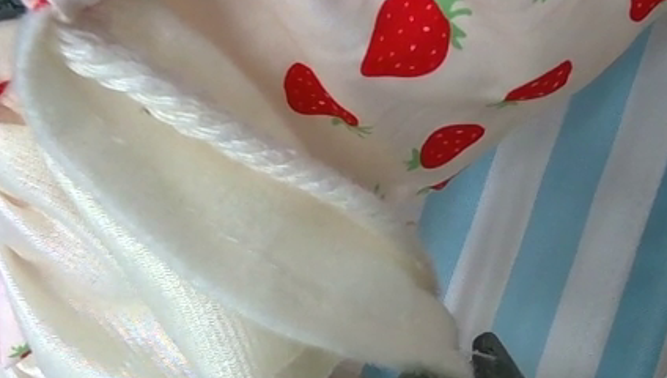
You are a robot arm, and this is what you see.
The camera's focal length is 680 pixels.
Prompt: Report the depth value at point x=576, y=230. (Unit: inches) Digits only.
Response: 8.7

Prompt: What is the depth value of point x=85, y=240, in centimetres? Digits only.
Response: 13.3

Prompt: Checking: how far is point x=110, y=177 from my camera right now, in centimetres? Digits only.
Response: 11.1

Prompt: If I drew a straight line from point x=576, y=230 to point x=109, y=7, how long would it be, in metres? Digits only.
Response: 0.164

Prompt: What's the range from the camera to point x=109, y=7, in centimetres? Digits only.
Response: 10.9

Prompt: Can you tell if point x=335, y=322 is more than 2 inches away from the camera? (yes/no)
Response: yes

